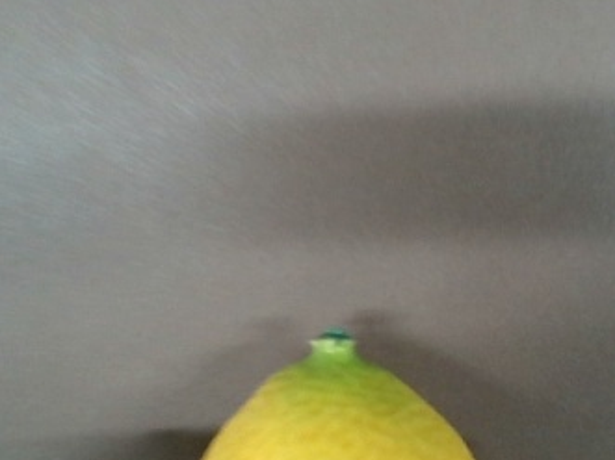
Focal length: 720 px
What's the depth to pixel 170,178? The camera sees pixel 170,178 at a depth of 16.3 centimetres.
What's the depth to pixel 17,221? The camera sees pixel 17,221 at a depth of 16.6 centimetres.
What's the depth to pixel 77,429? The camera sees pixel 77,429 at a depth of 17.1 centimetres.
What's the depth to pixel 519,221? The camera sees pixel 519,221 at a depth of 15.9 centimetres.
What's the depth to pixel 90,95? The camera sees pixel 90,95 at a depth of 16.1 centimetres.
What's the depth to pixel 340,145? The camera sees pixel 340,145 at a depth of 16.0 centimetres.
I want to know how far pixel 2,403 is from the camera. Pixel 2,403 appears at a camera distance of 17.1 centimetres.
